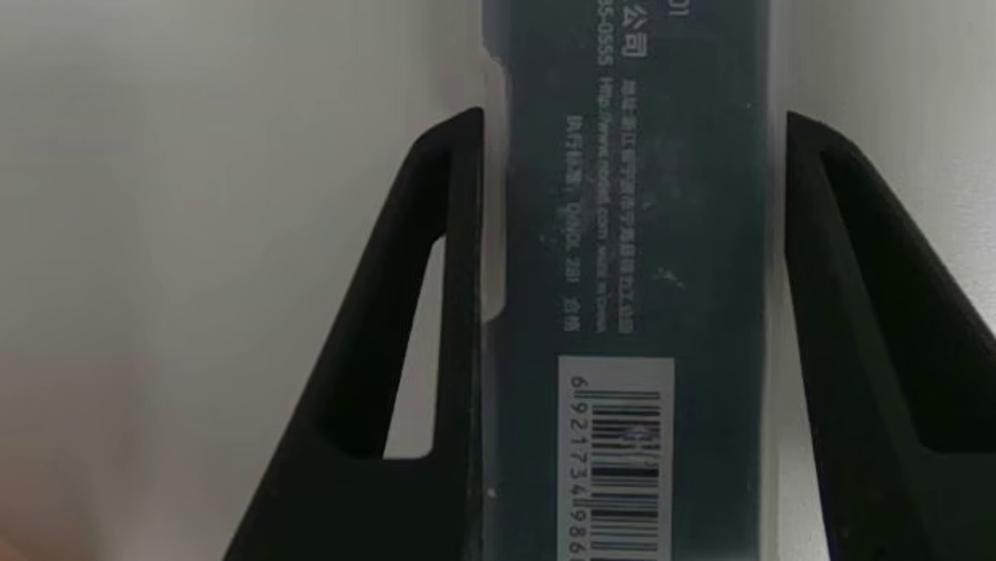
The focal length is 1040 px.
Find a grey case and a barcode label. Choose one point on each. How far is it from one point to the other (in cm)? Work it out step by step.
Grey case: pixel (628, 68), depth ~ 12.1 cm
Barcode label: pixel (614, 494), depth ~ 12.3 cm
Difference in the image plane ~ 5.0 cm
Depth difference = 12.3 - 12.1 = 0.2 cm
Total distance = sqrt(difference in the image plane**2 + depth difference**2) = sqrt(5.0**2 + 0.2**2) = 5.0 cm
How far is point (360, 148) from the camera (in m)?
0.14
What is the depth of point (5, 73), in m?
0.14
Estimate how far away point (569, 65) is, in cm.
12.1
